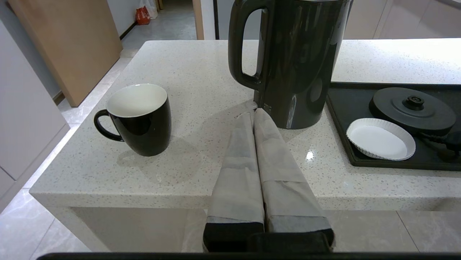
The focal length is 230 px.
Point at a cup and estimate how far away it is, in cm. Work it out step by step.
Location: (137, 109)
Edges: (108, 99), (170, 131)
Size in the image = sqrt((170 - 108)^2 + (131 - 99)^2) = 70 px
True size ≈ 9.8 cm
Depth = focal length * true size / size in the image = 230 * 9.8 / 70 = 32.2 cm
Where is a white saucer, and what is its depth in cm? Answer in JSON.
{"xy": [380, 138], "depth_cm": 41.2}
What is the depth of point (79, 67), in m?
1.85
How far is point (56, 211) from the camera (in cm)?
38.9
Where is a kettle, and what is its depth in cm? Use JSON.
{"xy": [303, 24], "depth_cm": 31.7}
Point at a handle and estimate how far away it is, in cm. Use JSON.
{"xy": [112, 137], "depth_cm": 36.0}
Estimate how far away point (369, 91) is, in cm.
52.8
